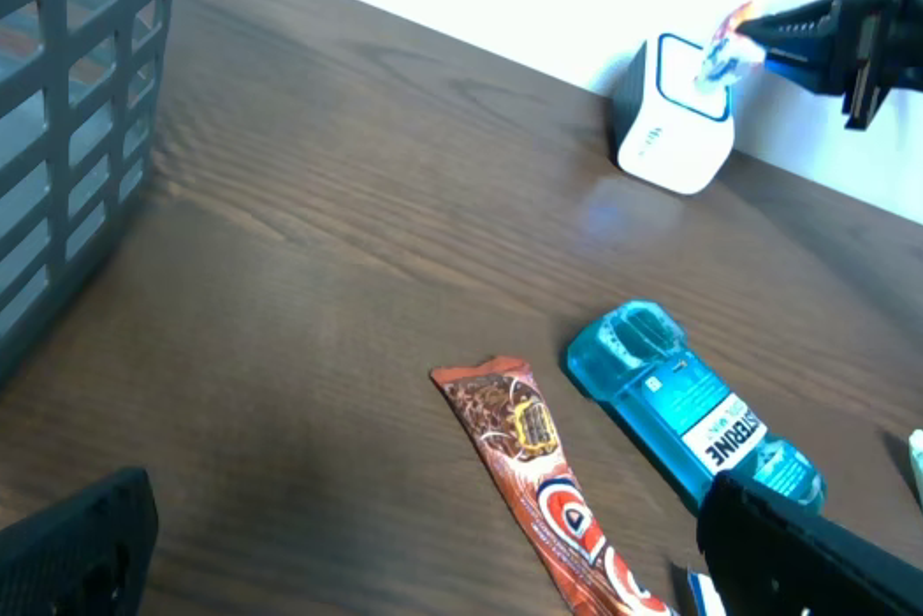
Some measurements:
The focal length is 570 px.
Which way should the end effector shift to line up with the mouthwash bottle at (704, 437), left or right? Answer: Right
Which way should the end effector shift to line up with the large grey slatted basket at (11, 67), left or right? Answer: Left
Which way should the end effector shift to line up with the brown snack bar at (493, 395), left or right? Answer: Right
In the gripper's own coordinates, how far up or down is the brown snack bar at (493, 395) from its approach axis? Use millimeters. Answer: Down 84 millimeters
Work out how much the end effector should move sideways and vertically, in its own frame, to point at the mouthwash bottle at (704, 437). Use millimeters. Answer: Right 136 millimeters; down 108 millimeters
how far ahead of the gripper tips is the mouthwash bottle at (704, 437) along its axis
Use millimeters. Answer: 148 millimeters
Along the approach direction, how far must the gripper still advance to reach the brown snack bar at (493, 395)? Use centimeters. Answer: 14.9 centimeters
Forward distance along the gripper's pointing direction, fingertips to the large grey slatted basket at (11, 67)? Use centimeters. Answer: 7.5 centimeters
